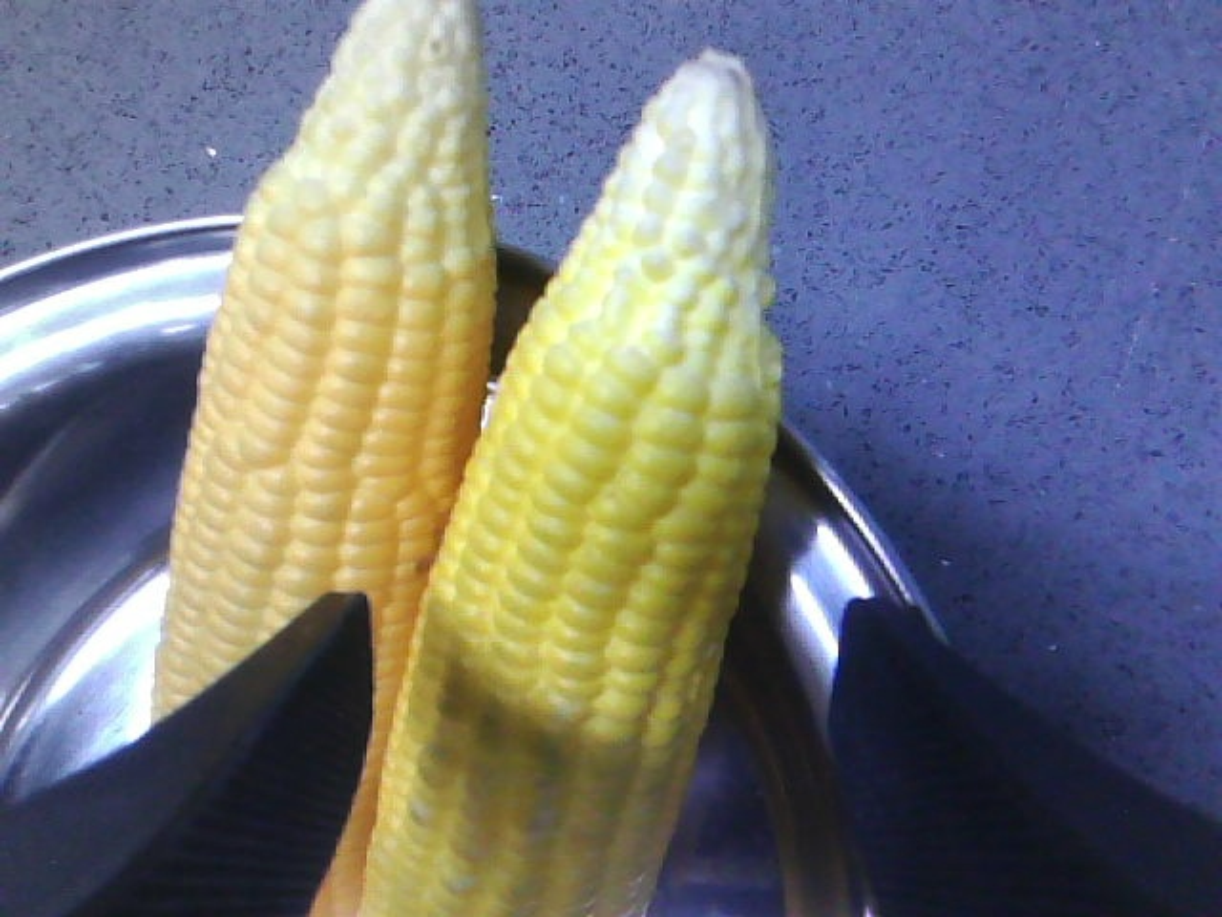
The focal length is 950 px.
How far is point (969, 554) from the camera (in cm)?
26.8
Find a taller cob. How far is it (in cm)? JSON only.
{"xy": [346, 362], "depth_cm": 13.7}
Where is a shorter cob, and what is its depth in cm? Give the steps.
Pixel: (592, 568)
Opposite edges: (467, 465), (751, 541)
Size in pixels = sqrt((751 - 467)^2 + (541 - 465)^2) = 294 px
Real size: about 4.2 cm
Depth = focal length * real size / size in pixels = 950 * 4.2 / 294 = 13.6 cm
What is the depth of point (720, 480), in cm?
12.5
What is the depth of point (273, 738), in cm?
8.6
